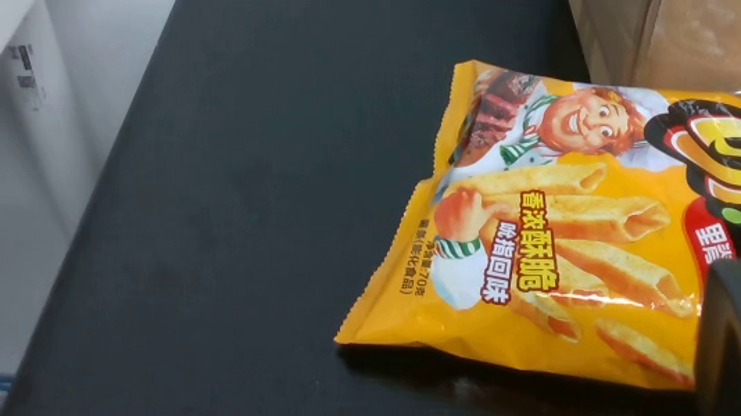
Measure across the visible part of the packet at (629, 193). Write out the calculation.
Real span: about 13.9 cm
Edge pixels: (602, 379), (644, 90)
Apparent span = sqrt((644 - 602)^2 + (379 - 90)^2) = 292 px
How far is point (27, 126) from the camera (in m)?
0.645
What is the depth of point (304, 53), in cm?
55.0
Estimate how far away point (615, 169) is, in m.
0.373
